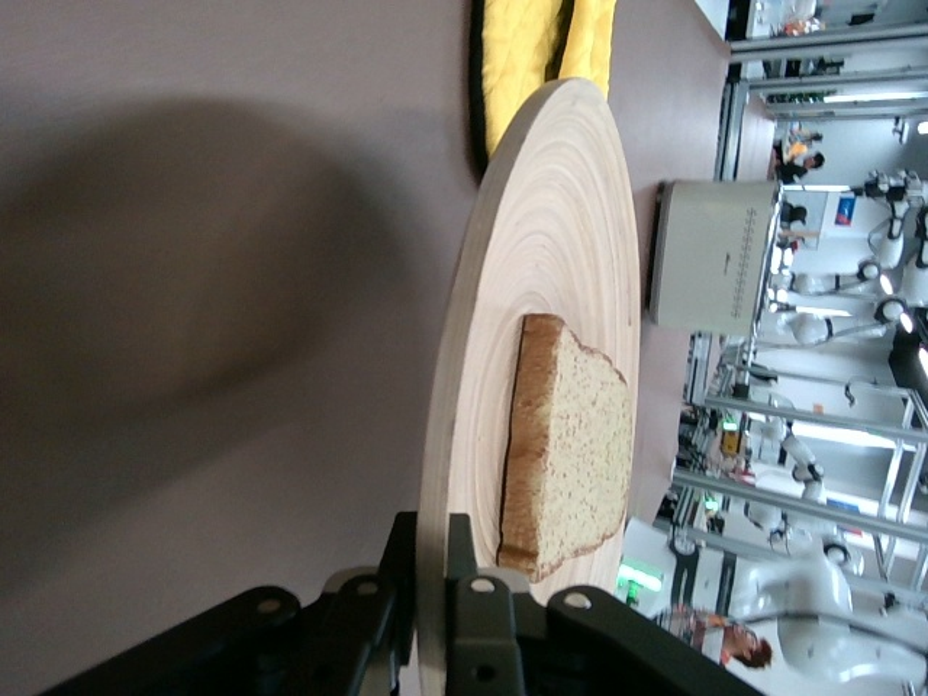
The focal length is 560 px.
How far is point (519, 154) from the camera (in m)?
0.162
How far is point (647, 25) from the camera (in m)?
0.718
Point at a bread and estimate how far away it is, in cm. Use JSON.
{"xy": [573, 450], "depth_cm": 25.6}
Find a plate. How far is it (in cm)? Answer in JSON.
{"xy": [544, 261], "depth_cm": 24.0}
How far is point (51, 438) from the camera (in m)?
0.177
